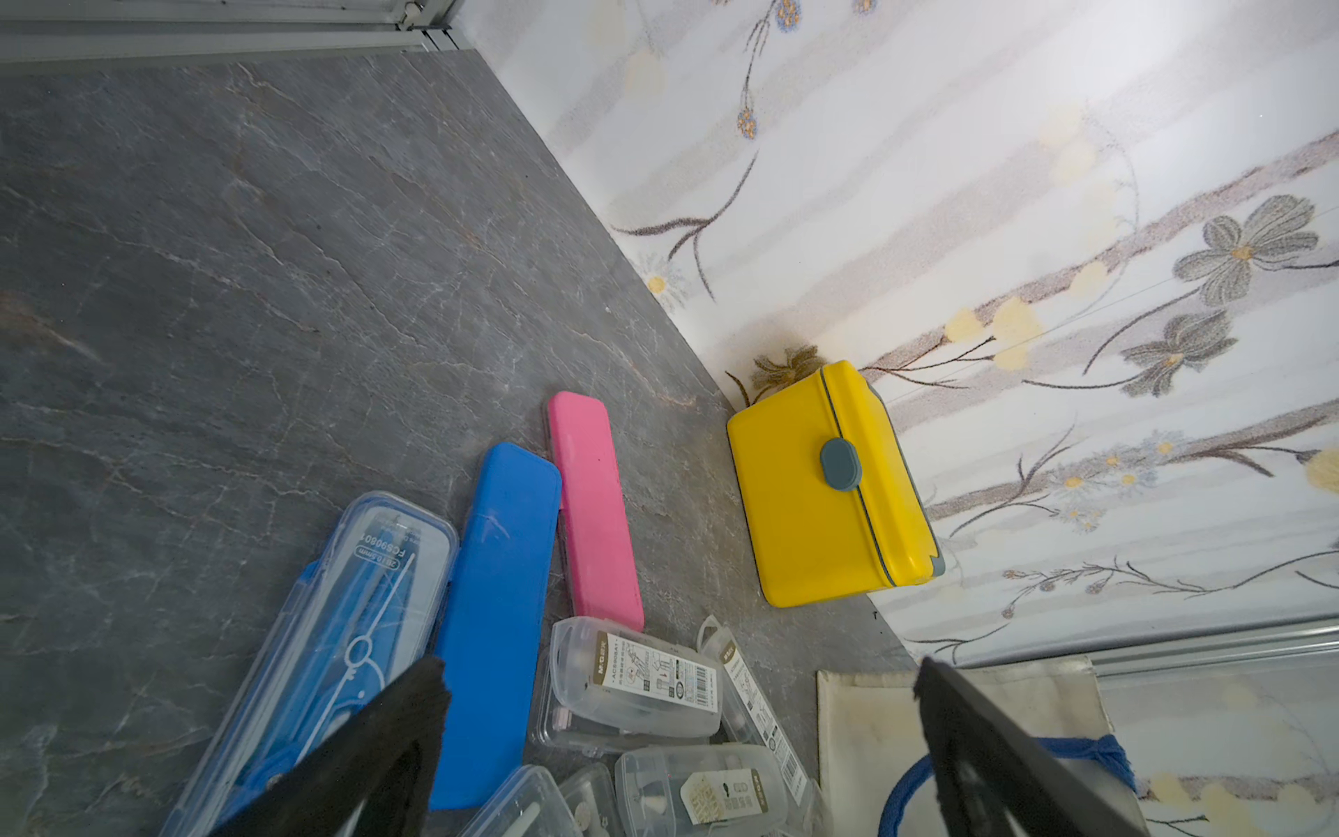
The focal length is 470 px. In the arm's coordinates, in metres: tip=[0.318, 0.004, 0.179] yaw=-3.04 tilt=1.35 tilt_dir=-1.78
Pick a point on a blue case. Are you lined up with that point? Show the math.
Blue case: at (485, 649)
Spot straight below the gripper: (316, 754)
Gap right in the picture ≈ 0.046 m
Gap up in the picture ≈ 0.041 m
Picture right, in the arm's axes = (cos(yaw), sin(yaw)) = (cos(-3.04), sin(-3.04)) = (-0.995, -0.101)
Picture up, in the arm's axes = (-sin(yaw), cos(yaw)) = (0.101, -0.995)
Move = gap right × picture right + gap up × picture up = 0.046 × (-0.995, -0.101) + 0.041 × (0.101, -0.995) = (-0.042, -0.045) m
New position = tip + move = (0.318, 0.004) + (-0.042, -0.045) = (0.276, -0.041) m
Distance to move = √((-0.042)² + (-0.045)²) = 0.062 m
Lined up (within 0.02 m)? 0.062 ≥ 0.02, so no
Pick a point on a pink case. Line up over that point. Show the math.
Pink case: at (597, 542)
Spot straight below the gripper: (316, 754)
Gap right in the picture ≈ 0.104 m
Gap up in the picture ≈ 0.113 m
Picture right, in the arm's axes = (cos(yaw), sin(yaw)) = (cos(-3.04), sin(-3.04)) = (-0.995, -0.101)
Picture up, in the arm's axes = (-sin(yaw), cos(yaw)) = (0.101, -0.995)
Move = gap right × picture right + gap up × picture up = 0.104 × (-0.995, -0.101) + 0.113 × (0.101, -0.995) = (-0.092, -0.123) m
New position = tip + move = (0.318, 0.004) + (-0.092, -0.123) = (0.226, -0.119) m
Distance to move = √((-0.092)² + (-0.123)²) = 0.154 m
Already lined up (within 0.02 m)? 0.154 ≥ 0.02, so no
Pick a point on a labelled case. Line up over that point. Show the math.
Labelled case: at (639, 684)
Spot straight below the gripper: (316, 754)
Gap right in the picture ≈ 0.126 m
Gap up in the picture ≈ 0.037 m
Picture right, in the arm's axes = (cos(yaw), sin(yaw)) = (cos(-3.04), sin(-3.04)) = (-0.995, -0.101)
Picture up, in the arm's axes = (-sin(yaw), cos(yaw)) = (0.101, -0.995)
Move = gap right × picture right + gap up × picture up = 0.126 × (-0.995, -0.101) + 0.037 × (0.101, -0.995) = (-0.122, -0.050) m
New position = tip + move = (0.318, 0.004) + (-0.122, -0.050) = (0.196, -0.046) m
Distance to move = √((-0.122)² + (-0.050)²) = 0.132 m
Already lined up (within 0.02 m)? 0.132 ≥ 0.02, so no
